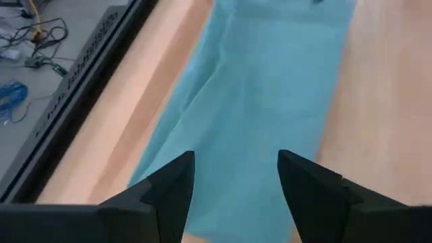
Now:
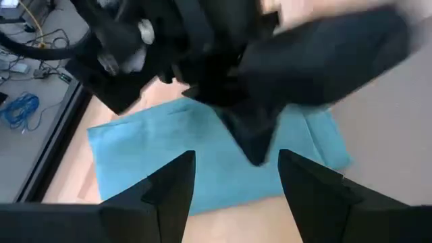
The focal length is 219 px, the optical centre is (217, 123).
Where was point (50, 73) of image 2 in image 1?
[43, 62]
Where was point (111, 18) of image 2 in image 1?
moved
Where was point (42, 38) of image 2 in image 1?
[39, 26]
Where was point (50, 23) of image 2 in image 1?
[50, 11]
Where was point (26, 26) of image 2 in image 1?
[23, 11]
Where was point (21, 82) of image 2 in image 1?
[10, 69]
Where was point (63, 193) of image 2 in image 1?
hidden
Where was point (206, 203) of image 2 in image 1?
out of view
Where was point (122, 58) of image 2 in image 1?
moved
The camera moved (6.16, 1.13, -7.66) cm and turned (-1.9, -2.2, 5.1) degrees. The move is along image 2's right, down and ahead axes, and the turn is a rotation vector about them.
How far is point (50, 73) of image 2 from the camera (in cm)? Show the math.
In image 1: (43, 62)
Lens distortion: small
With the camera's turn undone = (43, 62) rotated by (1.9, 2.2, -5.1) degrees = (50, 71)
Parallax in y = 71 - 73 = -2 px, too small to triangulate
Depth ≈ 182.9 cm
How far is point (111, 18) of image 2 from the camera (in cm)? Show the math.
In image 1: it moved, so can't triangulate
Depth ≈ 8.7 cm
